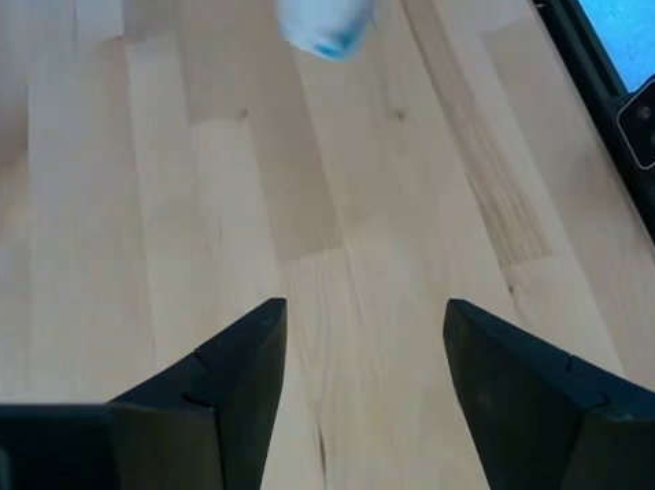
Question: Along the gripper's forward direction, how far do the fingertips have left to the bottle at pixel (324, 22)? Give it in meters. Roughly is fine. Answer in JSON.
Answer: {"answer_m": 0.15}

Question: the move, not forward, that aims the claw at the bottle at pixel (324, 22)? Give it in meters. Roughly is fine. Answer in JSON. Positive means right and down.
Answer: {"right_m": -0.01, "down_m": -0.09}

